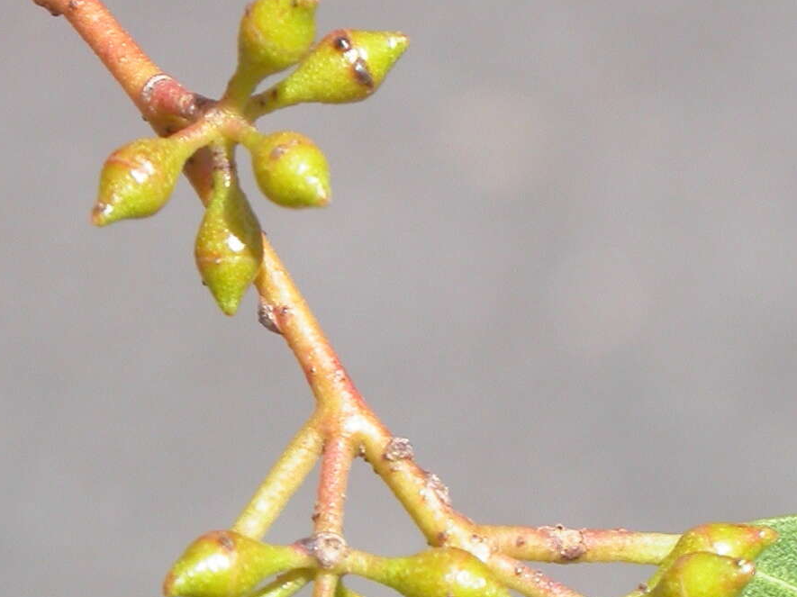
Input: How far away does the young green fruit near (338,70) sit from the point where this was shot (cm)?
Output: 14.6
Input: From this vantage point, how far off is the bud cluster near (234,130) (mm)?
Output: 149
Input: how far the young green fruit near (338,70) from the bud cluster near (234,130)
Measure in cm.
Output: 0.7
